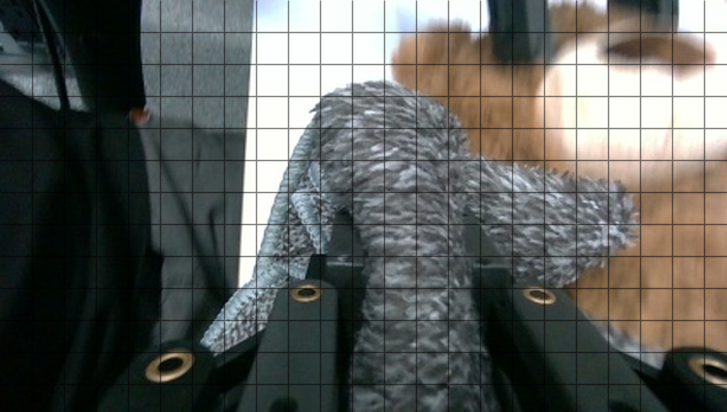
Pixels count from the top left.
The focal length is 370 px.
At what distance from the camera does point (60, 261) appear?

Point (60, 261) sits about 202 mm away.

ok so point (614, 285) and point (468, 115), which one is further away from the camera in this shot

Farther: point (468, 115)

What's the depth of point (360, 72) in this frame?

That's 258 mm.

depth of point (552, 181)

99 mm.

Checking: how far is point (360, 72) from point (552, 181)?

They're about 188 mm apart.

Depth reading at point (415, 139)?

About 88 mm from the camera.

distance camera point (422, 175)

Roughly 83 mm from the viewpoint.

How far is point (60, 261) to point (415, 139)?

Straight line: 216 mm.

